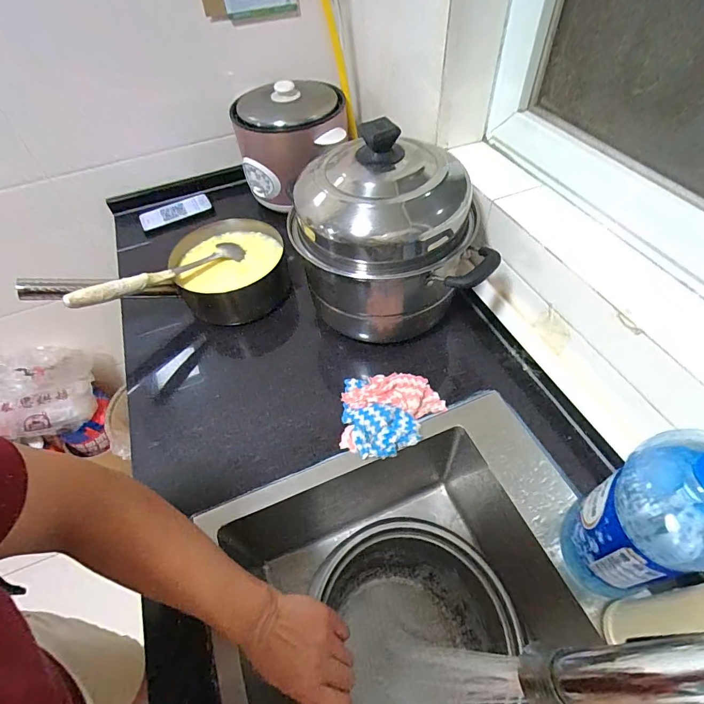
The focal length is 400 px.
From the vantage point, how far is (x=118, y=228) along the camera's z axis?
97.9 cm

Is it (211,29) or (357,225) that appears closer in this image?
(357,225)

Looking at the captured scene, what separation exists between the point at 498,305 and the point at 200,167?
0.777 m

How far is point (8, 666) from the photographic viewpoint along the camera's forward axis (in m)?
0.233

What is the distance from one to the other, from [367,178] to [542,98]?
0.298 m

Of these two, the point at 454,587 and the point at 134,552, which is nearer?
the point at 134,552

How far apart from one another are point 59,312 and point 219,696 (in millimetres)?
1078

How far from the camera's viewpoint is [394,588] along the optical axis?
54.2cm

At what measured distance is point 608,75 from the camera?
56.8cm

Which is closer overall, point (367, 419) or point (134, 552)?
point (134, 552)

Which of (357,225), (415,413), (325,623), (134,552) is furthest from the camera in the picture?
(415,413)

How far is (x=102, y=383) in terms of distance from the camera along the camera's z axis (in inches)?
48.20

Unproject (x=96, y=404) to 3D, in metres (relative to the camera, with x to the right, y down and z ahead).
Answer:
(-0.730, 0.150, 1.150)

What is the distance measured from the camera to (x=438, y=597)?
0.529 meters

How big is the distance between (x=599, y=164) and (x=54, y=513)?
0.857 meters

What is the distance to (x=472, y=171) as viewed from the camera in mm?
721

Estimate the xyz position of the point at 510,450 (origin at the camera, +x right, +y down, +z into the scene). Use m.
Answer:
(0.207, 0.129, 0.527)

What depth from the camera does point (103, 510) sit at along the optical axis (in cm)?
33.6

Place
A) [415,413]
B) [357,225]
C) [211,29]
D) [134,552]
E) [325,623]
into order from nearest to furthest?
[134,552] < [325,623] < [357,225] < [415,413] < [211,29]

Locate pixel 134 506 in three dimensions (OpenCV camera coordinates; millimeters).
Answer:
(-189, 133, 349)

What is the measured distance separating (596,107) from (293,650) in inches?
31.44

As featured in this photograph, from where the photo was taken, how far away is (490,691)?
460 millimetres

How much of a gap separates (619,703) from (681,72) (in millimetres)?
782
